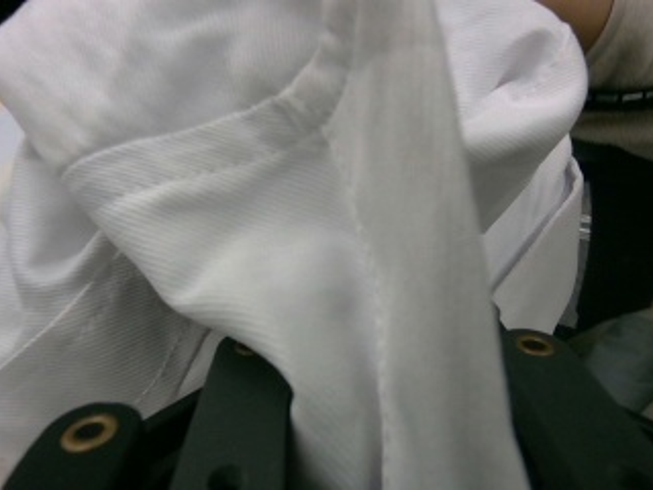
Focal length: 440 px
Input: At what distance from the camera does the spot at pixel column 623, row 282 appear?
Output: Approx. 45.1 centimetres
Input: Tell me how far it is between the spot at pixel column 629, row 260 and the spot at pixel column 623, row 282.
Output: Approx. 3.5 centimetres
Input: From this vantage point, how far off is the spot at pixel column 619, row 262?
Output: Approx. 43.4 centimetres
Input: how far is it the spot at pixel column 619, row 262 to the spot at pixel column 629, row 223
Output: Approx. 5.4 centimetres
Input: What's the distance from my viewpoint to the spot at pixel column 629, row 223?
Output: Approx. 39.7 centimetres
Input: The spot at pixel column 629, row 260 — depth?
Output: Approx. 42.7 centimetres
